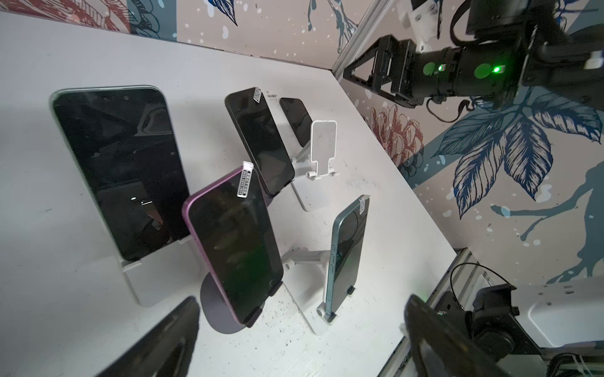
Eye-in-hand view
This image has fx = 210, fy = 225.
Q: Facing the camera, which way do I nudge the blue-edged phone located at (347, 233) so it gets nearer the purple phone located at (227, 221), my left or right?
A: right
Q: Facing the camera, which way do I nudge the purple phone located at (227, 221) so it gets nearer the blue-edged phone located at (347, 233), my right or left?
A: left
